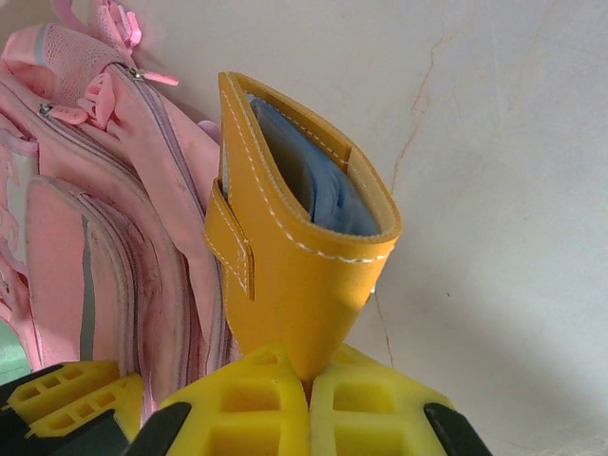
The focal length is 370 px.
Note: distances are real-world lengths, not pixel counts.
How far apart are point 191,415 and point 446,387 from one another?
177 mm

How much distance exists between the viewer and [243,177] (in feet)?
0.288

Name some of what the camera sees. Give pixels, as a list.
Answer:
- yellow wallet (294, 256)

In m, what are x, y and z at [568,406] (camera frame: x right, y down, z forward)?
(0.121, 0.081, 0.168)

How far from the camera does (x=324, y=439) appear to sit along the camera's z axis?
5.7 cm

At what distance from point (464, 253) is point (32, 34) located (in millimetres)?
362

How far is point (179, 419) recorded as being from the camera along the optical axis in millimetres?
61

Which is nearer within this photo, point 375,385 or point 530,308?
point 375,385

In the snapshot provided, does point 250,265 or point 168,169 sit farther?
point 168,169

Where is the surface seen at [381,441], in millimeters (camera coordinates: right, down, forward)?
(13, 35, 61)

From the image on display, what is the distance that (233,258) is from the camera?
4.29 inches

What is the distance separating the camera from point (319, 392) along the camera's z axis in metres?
0.069

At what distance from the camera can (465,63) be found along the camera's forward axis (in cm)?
17.8

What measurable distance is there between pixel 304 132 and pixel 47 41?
313mm

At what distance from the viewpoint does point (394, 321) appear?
0.702 feet

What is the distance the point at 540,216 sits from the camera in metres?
0.167

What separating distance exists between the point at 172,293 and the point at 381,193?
0.185m
